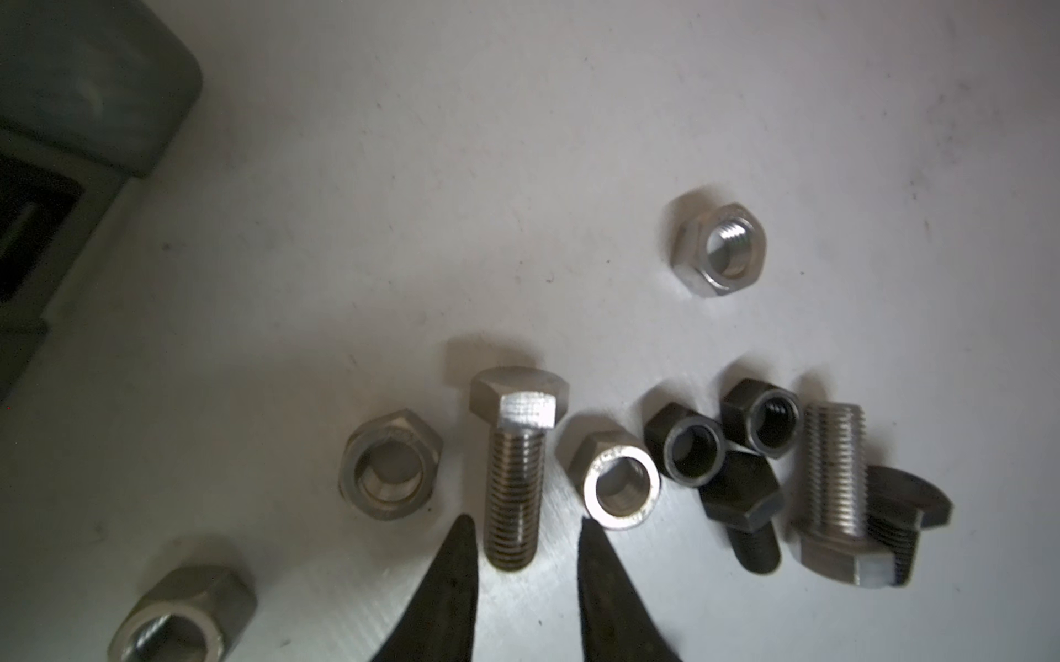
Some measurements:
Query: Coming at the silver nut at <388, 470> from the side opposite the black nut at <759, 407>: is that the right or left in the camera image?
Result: left
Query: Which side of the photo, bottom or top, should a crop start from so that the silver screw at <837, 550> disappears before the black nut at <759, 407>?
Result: bottom
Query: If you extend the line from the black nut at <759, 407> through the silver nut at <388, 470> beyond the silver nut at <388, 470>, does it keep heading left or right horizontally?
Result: left
